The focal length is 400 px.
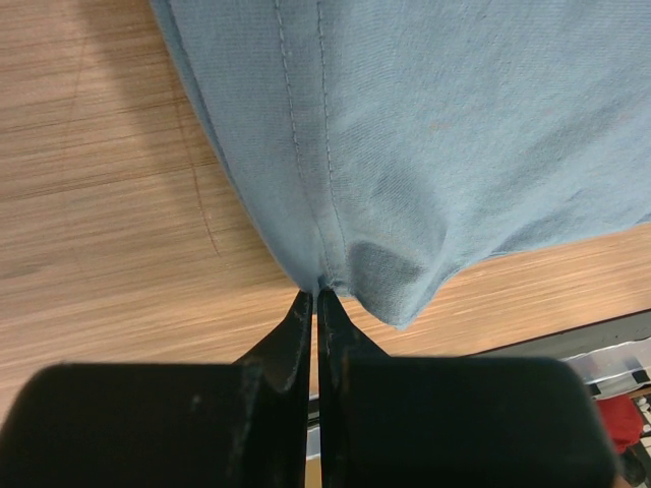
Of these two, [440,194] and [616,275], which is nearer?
[440,194]

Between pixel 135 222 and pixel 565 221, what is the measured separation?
0.501 feet

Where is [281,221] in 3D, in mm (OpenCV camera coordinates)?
(-13, -7, 112)

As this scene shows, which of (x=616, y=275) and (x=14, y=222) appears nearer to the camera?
(x=14, y=222)

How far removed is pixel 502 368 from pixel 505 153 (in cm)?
9.2

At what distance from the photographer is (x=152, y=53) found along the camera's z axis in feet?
0.22

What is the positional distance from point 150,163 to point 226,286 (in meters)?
0.06

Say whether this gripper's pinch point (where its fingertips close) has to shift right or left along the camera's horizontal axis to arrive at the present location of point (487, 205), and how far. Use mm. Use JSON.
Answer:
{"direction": "right", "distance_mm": 57}

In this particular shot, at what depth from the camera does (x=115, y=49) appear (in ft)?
0.21

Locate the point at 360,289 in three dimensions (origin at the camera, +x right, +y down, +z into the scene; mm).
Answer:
(13, 17, 156)

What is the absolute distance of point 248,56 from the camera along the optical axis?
0.231ft

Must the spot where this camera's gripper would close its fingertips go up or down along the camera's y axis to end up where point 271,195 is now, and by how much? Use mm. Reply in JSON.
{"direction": "up", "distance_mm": 31}

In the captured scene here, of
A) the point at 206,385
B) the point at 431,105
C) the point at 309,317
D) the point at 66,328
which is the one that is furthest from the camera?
the point at 66,328

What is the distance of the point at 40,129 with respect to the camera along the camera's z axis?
7.4cm

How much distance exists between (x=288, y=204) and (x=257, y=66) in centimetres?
4.1

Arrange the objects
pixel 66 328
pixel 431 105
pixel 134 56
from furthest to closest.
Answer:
pixel 66 328
pixel 431 105
pixel 134 56

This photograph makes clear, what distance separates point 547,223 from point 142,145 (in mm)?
144

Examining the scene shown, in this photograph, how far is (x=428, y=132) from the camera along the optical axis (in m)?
0.10

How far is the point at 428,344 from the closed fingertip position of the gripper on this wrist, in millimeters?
154

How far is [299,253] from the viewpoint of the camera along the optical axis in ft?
0.42

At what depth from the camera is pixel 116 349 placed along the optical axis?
6.48 inches

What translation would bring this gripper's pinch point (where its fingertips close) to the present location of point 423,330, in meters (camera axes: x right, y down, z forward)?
(0.063, 0.034, 0.095)

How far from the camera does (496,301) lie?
0.23 m

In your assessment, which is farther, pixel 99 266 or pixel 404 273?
pixel 404 273

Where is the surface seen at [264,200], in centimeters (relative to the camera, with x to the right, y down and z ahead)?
(-1.6, -1.2, 10.3)

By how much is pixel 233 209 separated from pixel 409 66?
0.185 ft

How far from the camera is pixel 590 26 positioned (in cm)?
8.2
